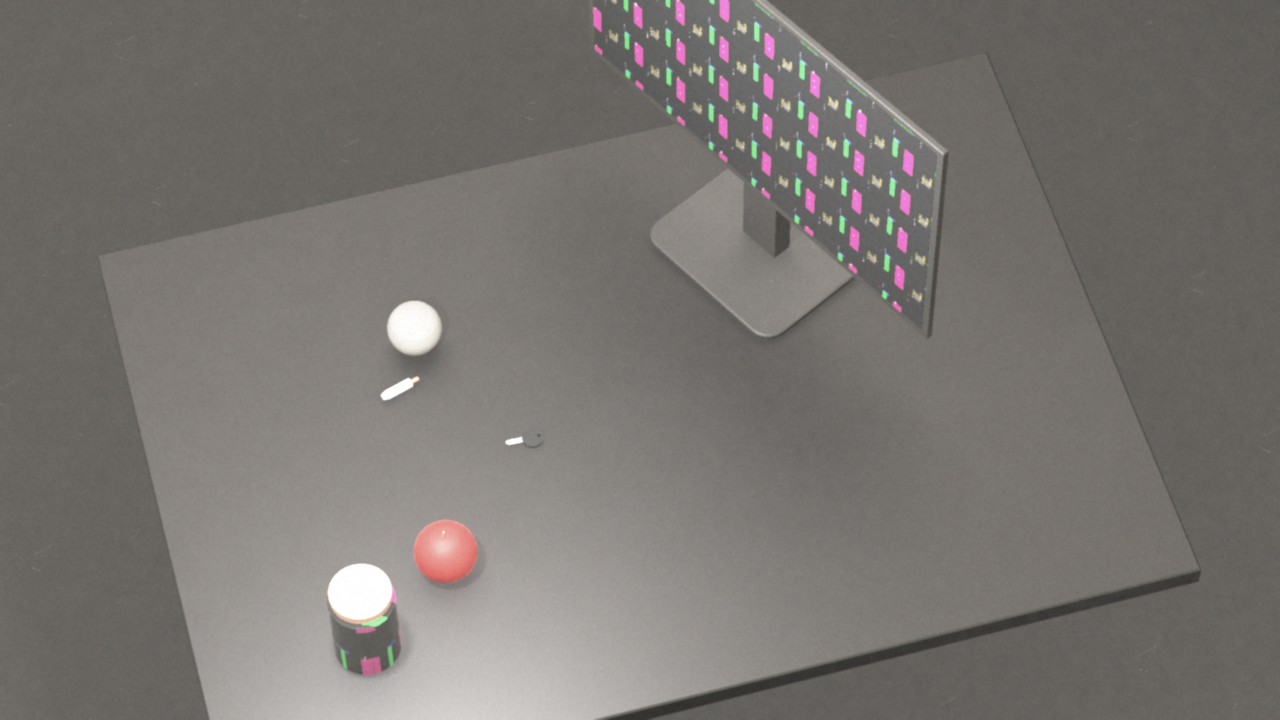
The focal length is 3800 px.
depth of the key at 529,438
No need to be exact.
The range from the camera to the key at 529,438 is 15 ft.
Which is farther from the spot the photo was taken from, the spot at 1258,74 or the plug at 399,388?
Between the spot at 1258,74 and the plug at 399,388, the more distant from the lens is the spot at 1258,74.
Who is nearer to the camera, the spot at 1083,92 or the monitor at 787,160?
Between the spot at 1083,92 and the monitor at 787,160, the one closer to the camera is the monitor at 787,160.
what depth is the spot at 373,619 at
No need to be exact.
The distance between the camera and the spot at 373,619 comes out to 14 ft.
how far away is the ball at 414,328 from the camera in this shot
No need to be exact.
The depth of the ball at 414,328 is 15 ft.
